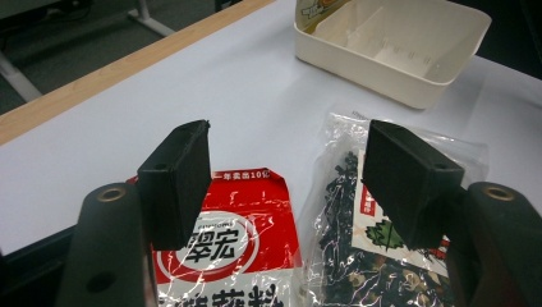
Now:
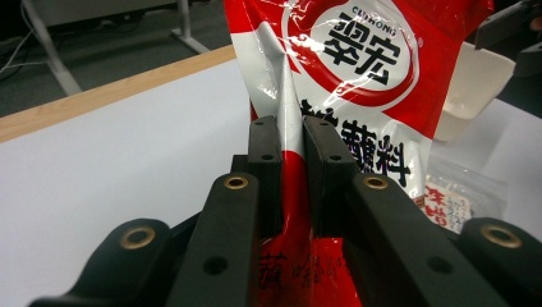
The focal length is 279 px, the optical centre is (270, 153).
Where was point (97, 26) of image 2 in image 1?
[43, 16]
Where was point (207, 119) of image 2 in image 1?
[168, 119]
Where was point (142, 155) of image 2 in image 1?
[99, 172]
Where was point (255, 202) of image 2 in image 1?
on the gripper
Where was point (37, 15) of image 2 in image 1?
out of view
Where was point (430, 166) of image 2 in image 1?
hidden
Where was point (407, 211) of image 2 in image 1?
on the gripper
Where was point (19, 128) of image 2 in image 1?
out of view
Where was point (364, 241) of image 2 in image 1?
on the gripper
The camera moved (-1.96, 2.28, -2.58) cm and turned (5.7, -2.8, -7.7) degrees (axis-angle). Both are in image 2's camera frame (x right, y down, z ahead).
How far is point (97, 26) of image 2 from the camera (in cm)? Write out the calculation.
In image 1: (43, 16)
Lens distortion: small
Corrected for the turn = (43, 16) rotated by (-5.7, 2.8, 7.7) degrees = (91, 27)
Shift in x = 91 - 97 = -6 px, too small to triangulate
Depth by eye ≈ 186.3 cm
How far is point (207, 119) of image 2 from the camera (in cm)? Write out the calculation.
In image 1: (168, 119)
Lens distortion: small
Corrected for the turn = (168, 119) rotated by (-5.7, 2.8, 7.7) degrees = (187, 135)
Shift in x = 187 - 207 = -20 px
Pixels from centre = 187 - 270 = -83 px
Depth = (focal length * move right - pixels from centre * move ahead) / shift = (279 * (-1.96) - (-83) * (-2.58)) / (-20) = (-546.84 - 214.14) / (-20) = -760.98 / (-20) = 38.0 cm
